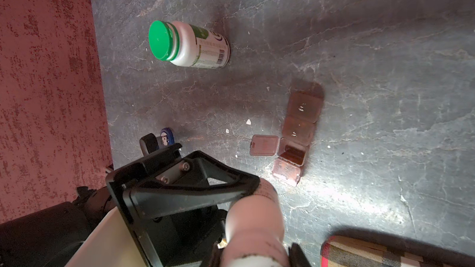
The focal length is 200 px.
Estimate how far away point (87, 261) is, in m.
0.114
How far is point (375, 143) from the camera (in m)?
0.230
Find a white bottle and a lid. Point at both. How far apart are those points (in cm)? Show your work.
White bottle: at (181, 43), depth ≈ 24.3 cm
Lid: at (160, 31), depth ≈ 23.3 cm
Gap in the image plane ≈ 2.3 cm
Depth gap = 24.3 - 23.3 = 1.0 cm
Distance = sqrt(gap in the image plane^2 + depth gap^2) = sqrt(2.3^2 + 1.0^2) = 2.5 cm
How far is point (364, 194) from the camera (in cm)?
24.7
